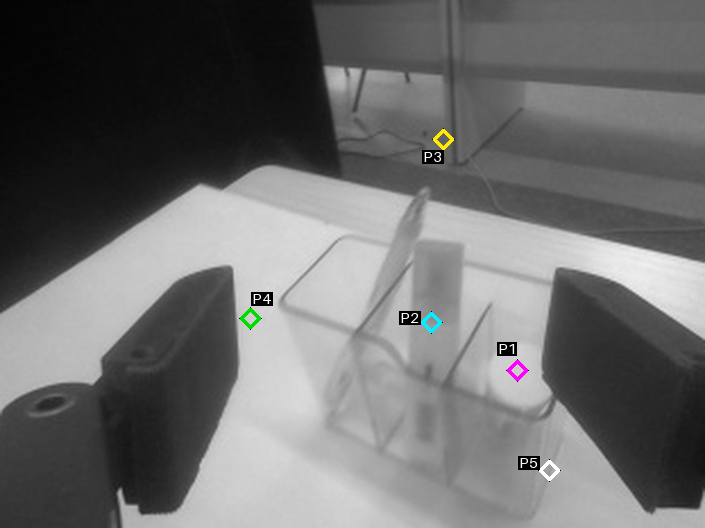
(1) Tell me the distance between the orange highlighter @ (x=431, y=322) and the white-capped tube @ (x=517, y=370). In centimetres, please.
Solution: 5.0cm
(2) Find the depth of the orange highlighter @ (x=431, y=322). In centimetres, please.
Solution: 23.7cm
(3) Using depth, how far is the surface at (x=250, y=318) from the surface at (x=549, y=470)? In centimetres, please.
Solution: 23.3cm
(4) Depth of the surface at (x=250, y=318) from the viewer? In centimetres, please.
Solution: 38.3cm
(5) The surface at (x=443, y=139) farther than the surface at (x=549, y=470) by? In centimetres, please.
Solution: 178.2cm
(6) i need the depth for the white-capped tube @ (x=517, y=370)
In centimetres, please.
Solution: 19.8cm
